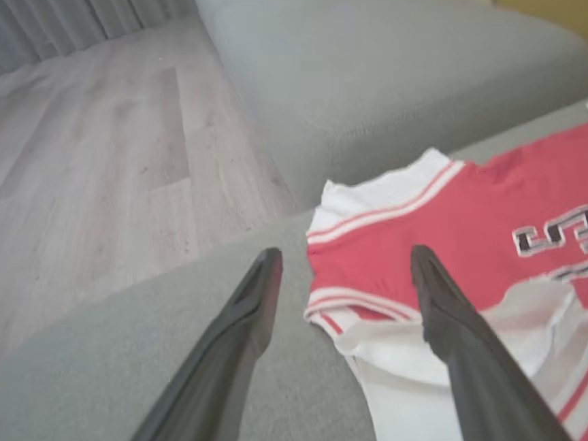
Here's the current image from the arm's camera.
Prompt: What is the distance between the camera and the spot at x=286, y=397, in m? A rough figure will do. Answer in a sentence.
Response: The spot at x=286, y=397 sits 0.19 meters from the camera.

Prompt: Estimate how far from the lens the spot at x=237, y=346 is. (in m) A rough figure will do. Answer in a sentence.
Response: The camera sees the spot at x=237, y=346 at a depth of 0.08 meters.

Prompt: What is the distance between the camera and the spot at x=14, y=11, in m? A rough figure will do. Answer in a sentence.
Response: Relative to the camera, the spot at x=14, y=11 sits at a depth of 2.79 meters.

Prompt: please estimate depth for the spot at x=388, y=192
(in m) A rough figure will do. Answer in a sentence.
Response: The distance from the camera to the spot at x=388, y=192 is 0.30 meters.

